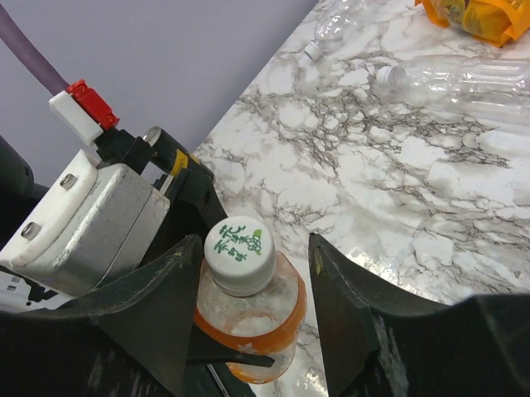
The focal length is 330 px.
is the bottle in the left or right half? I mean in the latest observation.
right
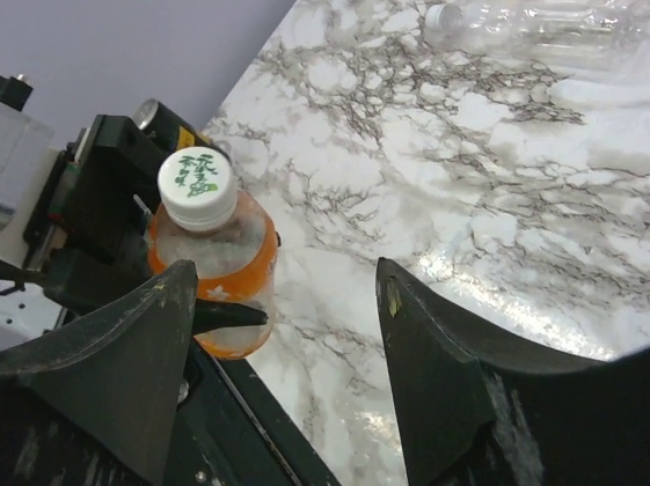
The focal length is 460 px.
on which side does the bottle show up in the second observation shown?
right
